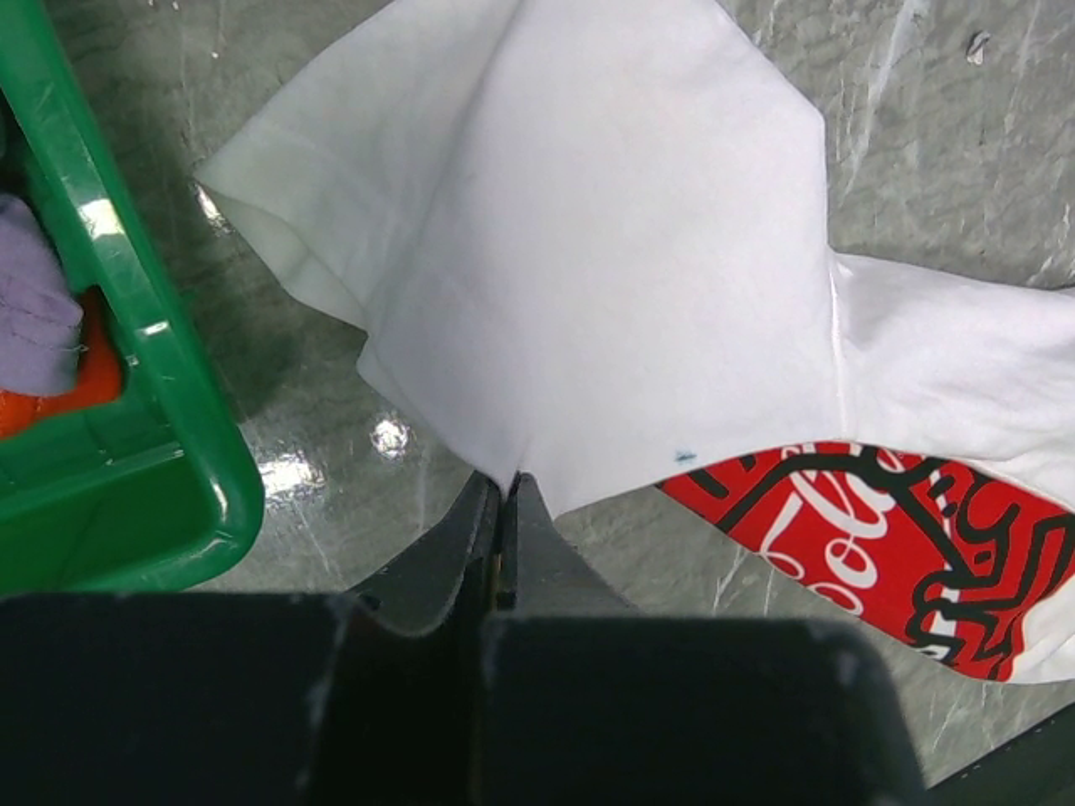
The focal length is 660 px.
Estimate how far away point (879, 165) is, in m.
0.267
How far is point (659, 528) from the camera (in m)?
0.280
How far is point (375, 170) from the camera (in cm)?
19.0
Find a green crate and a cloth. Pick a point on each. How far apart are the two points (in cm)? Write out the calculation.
Green crate: pixel (131, 494), depth: about 18.8 cm
Cloth: pixel (39, 309), depth: about 15.9 cm
Offset in the image plane: about 4.9 cm
Depth offset = 18.8 - 15.9 = 2.9 cm
Straight-line distance = sqrt(offset in the image plane^2 + depth offset^2) = sqrt(4.9^2 + 2.9^2) = 5.7 cm
